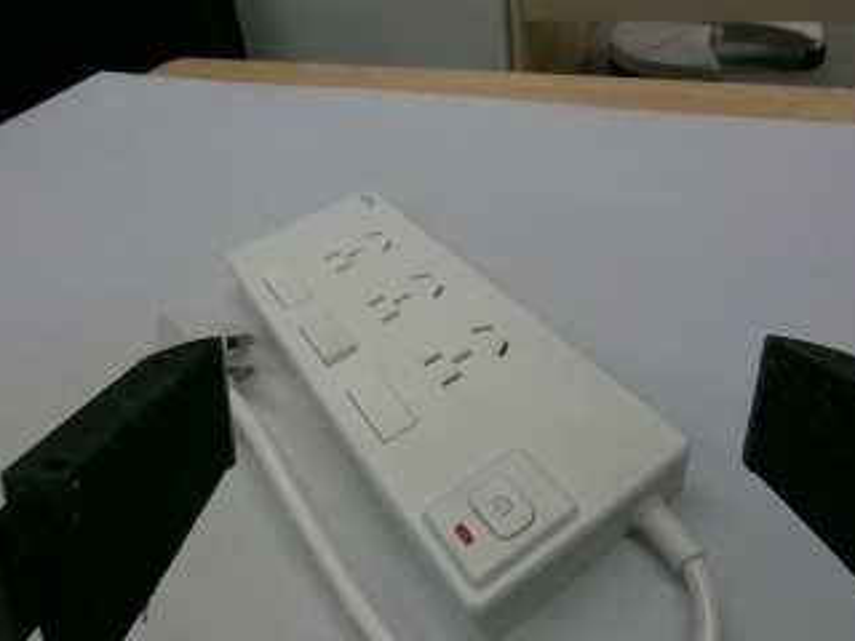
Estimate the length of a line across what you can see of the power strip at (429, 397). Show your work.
True span ≈ 8.5 cm
Edge pixels: (351, 454), (535, 321)
Span in the image = √((535 − 351)² + (454 − 321)²) = 227 px
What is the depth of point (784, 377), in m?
0.087
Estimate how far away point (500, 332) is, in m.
0.222
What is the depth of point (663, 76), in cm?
164.7
